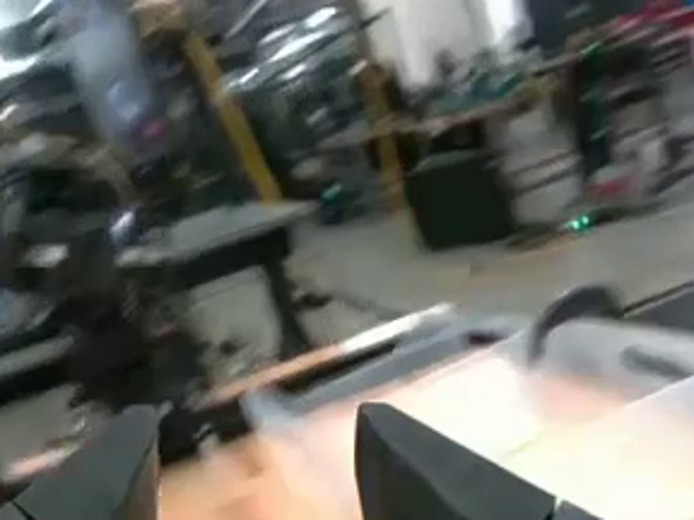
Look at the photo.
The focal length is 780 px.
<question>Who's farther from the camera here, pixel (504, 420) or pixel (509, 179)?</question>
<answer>pixel (509, 179)</answer>
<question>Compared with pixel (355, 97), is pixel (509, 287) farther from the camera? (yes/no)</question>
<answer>no</answer>
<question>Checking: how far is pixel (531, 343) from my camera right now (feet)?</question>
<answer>2.0 feet</answer>
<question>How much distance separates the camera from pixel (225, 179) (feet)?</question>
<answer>5.3 feet</answer>
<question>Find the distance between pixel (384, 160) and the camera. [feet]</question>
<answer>16.8 feet</answer>
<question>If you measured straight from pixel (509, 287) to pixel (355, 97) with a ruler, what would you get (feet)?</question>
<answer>6.3 feet</answer>
